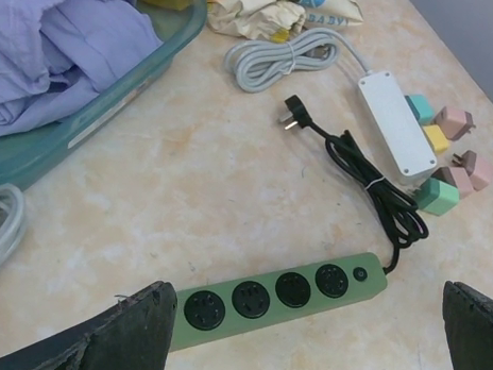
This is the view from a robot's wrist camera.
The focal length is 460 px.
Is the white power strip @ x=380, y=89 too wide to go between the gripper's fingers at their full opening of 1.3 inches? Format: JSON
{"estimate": true}
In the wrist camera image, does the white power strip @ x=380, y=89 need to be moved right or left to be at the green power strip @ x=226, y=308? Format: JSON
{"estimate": "left"}
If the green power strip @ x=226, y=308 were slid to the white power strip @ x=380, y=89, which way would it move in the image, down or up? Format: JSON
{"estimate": "up"}
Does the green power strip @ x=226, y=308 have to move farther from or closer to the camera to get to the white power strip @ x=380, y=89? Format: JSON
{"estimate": "farther"}
